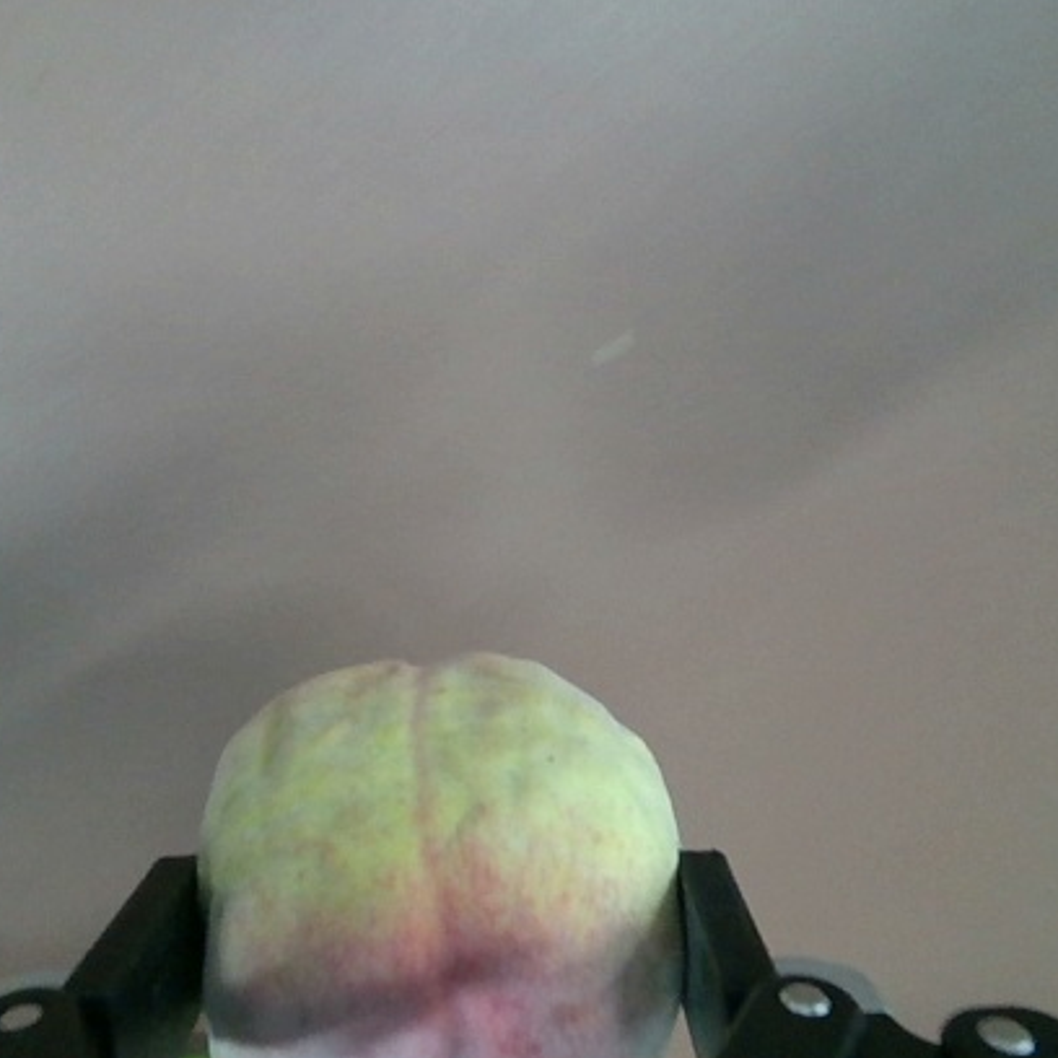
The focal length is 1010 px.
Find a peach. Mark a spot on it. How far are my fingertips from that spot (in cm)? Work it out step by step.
Where the fingertips would meet: at (440, 885), depth ≈ 16.4 cm
Peach: at (439, 846), depth ≈ 12.3 cm
Forward = object depth - fingertip depth = 12.3 - 16.4 = -4.1 cm
Right of the fingertips ≈ 0.3 cm
Down from the fingertips ≈ -2.0 cm
Straight-line distance = sqrt(forward^2 + right^2 + down^2) = sqrt((-4.1)^2 + 0.3^2 + (-2.0)^2) = 4.6 cm
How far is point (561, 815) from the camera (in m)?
0.129
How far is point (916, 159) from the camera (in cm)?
29.6
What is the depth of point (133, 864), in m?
0.342
